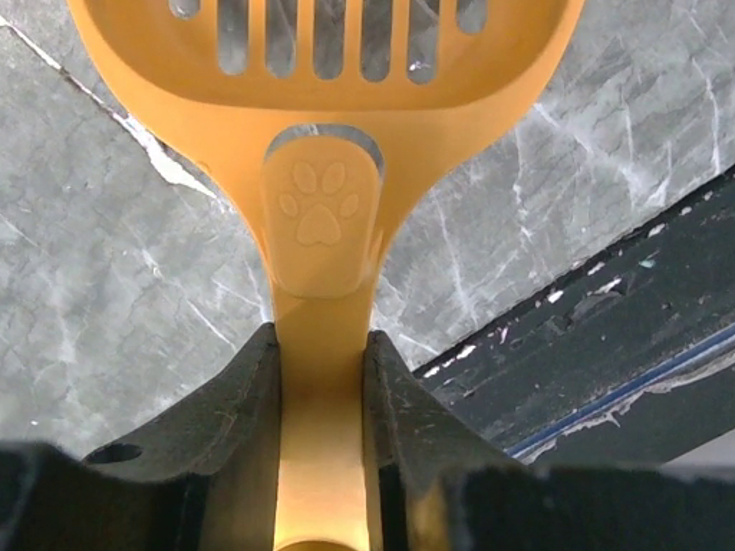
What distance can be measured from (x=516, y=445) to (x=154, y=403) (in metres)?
0.148

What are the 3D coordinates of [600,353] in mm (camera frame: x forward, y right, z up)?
(234, 87, -29)

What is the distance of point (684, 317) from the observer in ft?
0.743

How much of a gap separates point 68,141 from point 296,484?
111 mm

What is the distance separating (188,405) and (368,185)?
0.049 metres

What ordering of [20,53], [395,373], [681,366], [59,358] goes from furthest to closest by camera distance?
[681,366] > [59,358] > [20,53] > [395,373]

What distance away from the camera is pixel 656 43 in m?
0.166

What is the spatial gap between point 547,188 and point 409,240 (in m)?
0.045

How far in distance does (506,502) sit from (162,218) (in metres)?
0.169

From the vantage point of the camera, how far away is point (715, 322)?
22.9cm

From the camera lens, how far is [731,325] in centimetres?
23.0

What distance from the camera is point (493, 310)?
219mm

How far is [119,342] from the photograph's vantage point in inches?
8.41

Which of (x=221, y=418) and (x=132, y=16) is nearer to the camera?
(x=221, y=418)

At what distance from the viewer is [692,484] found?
0.035 meters

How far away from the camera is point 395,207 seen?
0.125 metres

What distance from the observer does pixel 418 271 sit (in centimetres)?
20.6

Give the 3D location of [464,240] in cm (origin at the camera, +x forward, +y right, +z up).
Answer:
(20.0, 3.1, 1.1)

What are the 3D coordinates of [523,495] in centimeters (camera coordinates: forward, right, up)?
(3.5, 0.9, -1.2)

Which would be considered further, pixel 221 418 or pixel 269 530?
pixel 269 530

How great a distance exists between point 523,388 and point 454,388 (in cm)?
2.7

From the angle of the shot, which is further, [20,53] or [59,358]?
[59,358]

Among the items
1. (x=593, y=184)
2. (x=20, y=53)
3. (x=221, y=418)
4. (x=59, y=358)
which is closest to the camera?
(x=221, y=418)
